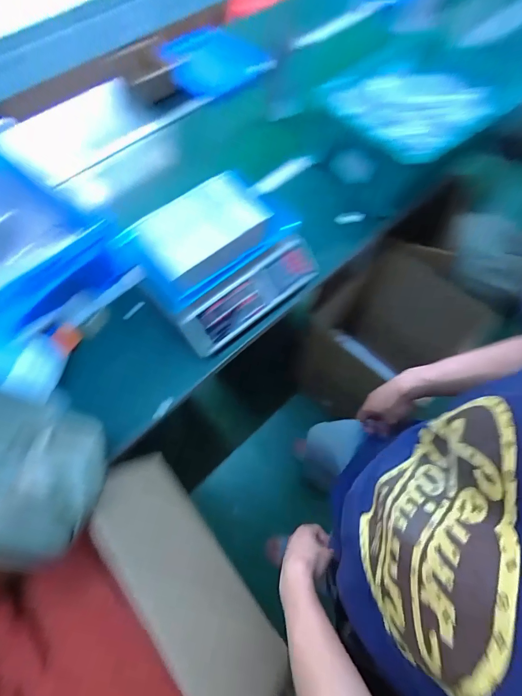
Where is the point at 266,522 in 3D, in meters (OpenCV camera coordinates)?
(0.007, 0.657, 1.236)

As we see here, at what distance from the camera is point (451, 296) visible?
3.909ft

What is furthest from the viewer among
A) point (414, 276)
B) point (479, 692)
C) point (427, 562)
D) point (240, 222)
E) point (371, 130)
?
point (414, 276)

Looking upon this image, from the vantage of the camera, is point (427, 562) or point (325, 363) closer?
point (427, 562)

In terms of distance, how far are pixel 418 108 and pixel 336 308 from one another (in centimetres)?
62.1

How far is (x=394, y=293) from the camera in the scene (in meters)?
1.218

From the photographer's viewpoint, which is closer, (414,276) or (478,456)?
(478,456)

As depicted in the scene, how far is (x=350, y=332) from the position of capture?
1327mm

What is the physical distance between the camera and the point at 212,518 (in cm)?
117.6

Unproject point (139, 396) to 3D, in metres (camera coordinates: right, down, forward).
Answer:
(-0.324, 0.127, 0.822)

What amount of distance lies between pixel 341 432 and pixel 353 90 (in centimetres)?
92.1

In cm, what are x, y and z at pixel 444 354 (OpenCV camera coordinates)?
(66.7, 2.9, 130.9)

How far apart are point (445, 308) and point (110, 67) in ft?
4.930

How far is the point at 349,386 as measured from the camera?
142.6cm

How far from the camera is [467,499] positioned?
0.292 m

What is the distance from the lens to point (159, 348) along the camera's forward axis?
82.8 cm

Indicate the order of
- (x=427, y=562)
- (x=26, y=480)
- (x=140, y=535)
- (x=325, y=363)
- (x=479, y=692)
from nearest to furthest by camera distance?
(x=479, y=692)
(x=427, y=562)
(x=26, y=480)
(x=140, y=535)
(x=325, y=363)

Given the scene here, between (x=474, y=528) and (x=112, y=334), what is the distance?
2.454 ft

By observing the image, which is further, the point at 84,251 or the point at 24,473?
the point at 84,251

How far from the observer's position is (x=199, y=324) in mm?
687

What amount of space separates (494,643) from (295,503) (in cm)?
118.7

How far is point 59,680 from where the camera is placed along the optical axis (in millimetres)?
646

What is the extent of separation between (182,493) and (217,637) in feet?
0.832
